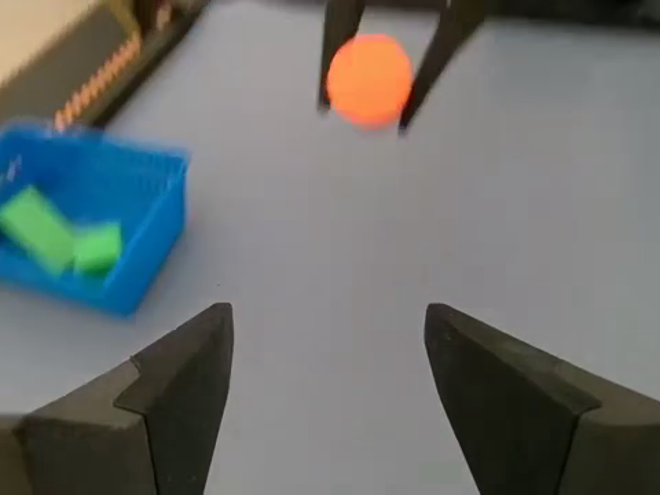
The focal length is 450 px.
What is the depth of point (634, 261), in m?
0.29
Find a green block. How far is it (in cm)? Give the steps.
Location: (30, 220)
Opposite edges: (23, 247), (58, 212)
Apparent size = √((58 − 23)² + (247 − 212)²) = 49 px
Real size ≈ 3.4 cm
Distance from the camera = focal length × real size ÷ apparent size = 450 × 3.4 ÷ 49 = 31.2 cm
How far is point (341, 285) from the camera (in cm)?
29.8
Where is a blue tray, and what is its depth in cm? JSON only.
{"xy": [110, 179], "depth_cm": 33.6}
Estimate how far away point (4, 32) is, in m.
2.39
